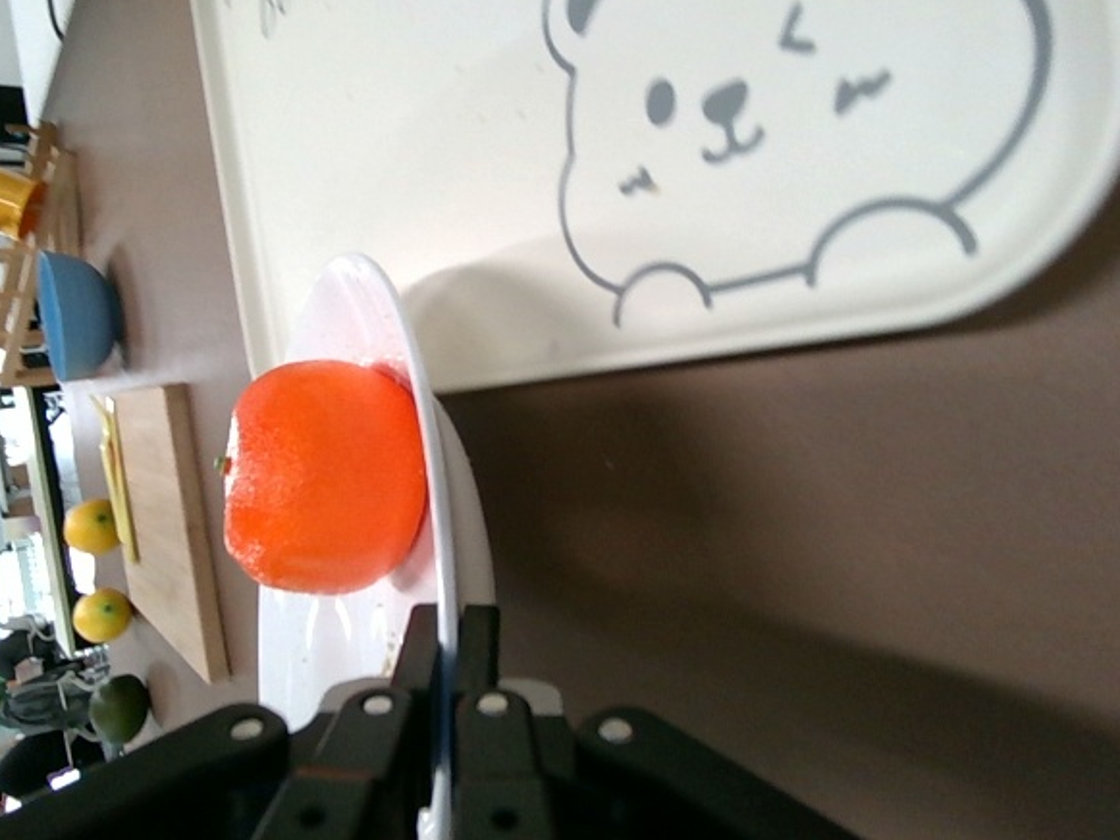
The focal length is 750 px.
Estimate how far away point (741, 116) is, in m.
0.159
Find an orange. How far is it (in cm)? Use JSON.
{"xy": [324, 465], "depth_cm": 20.5}
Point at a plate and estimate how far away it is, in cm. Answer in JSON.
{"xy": [320, 642], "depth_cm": 29.3}
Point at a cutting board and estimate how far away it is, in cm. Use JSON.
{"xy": [170, 584], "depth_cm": 63.2}
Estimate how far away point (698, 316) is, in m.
0.175
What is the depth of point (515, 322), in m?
0.231
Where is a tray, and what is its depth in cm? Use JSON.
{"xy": [671, 137], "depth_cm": 17.5}
